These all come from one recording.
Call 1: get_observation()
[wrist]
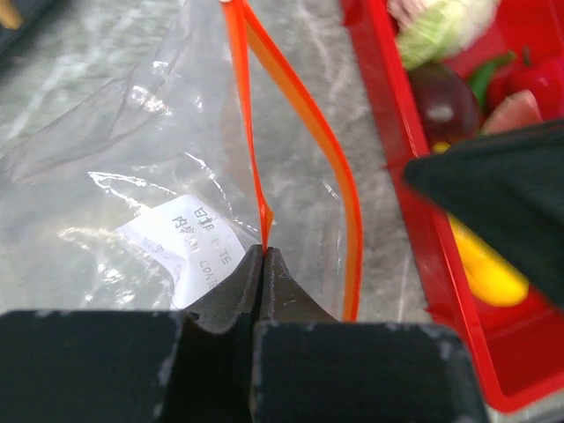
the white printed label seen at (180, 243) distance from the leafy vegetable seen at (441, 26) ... 28.9 centimeters
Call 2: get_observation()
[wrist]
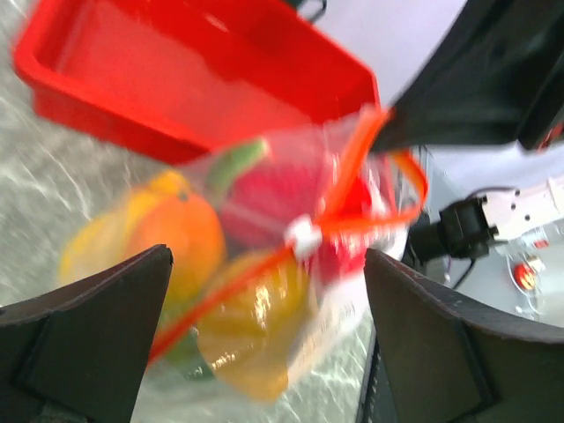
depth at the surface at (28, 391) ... 6.7 centimeters
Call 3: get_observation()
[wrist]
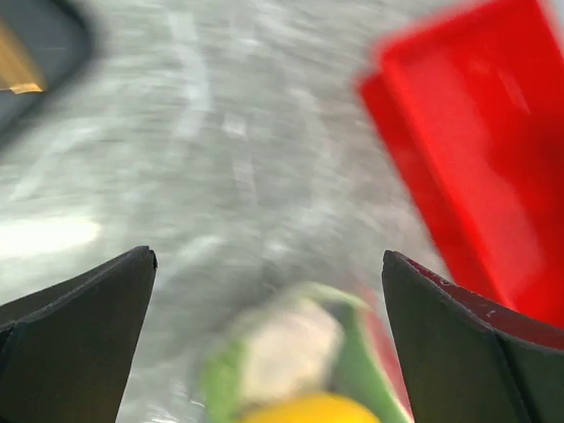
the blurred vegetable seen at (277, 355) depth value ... 31.1 centimeters
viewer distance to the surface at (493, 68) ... 54.2 centimeters
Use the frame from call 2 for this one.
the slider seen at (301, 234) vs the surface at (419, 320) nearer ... the surface at (419, 320)
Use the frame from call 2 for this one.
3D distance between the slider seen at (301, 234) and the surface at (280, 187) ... 3.9 centimeters
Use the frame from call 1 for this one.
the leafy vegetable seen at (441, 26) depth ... 28.8 centimeters
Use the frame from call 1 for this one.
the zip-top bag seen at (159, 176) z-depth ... 30.3 centimeters
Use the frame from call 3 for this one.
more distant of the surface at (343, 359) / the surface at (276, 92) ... the surface at (276, 92)
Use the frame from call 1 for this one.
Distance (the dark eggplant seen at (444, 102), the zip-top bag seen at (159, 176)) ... 24.9 centimeters
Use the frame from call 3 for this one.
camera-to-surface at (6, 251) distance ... 31.2 centimeters
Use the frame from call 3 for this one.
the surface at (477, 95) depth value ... 53.7 centimeters
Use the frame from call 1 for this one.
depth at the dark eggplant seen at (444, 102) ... 28.1 centimeters
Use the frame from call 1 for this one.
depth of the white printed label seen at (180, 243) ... 30.2 centimeters
